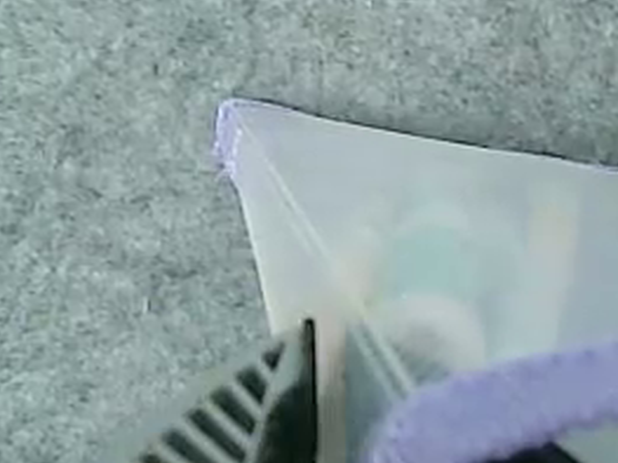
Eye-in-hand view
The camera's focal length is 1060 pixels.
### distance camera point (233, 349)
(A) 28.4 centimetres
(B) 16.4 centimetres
A

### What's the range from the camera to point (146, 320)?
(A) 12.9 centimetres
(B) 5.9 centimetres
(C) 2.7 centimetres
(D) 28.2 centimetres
D

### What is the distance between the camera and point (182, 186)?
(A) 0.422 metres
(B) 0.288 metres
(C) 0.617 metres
B

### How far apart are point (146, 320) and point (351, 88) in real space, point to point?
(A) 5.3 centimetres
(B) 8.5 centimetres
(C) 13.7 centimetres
B

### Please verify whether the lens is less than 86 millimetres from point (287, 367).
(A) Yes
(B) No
B

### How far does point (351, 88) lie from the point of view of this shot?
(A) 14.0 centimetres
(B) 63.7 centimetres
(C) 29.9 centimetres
C

